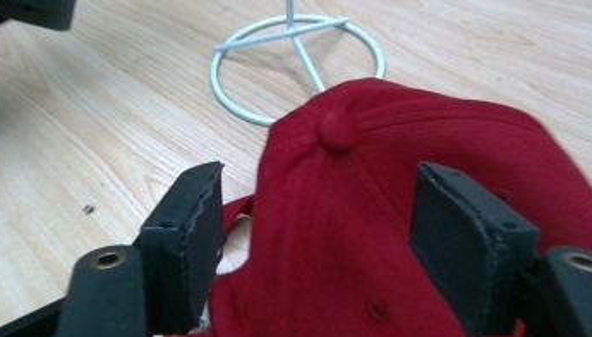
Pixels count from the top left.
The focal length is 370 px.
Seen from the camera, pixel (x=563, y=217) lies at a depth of 19.0 cm.
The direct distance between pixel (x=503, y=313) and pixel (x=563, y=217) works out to 15.1 cm.
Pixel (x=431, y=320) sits 17.0 cm from the camera.
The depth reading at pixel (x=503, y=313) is 7.2 cm.
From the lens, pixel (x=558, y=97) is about 26.6 cm away.
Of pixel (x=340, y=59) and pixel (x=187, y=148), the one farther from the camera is pixel (x=340, y=59).
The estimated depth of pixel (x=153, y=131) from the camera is 26.3 cm.
